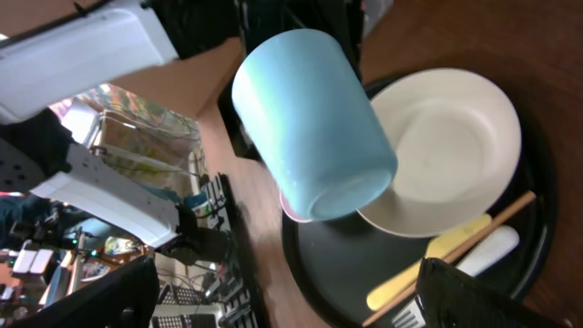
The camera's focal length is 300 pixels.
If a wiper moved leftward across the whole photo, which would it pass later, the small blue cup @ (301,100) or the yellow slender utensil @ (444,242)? The small blue cup.
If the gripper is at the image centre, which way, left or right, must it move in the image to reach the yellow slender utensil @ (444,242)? Right.
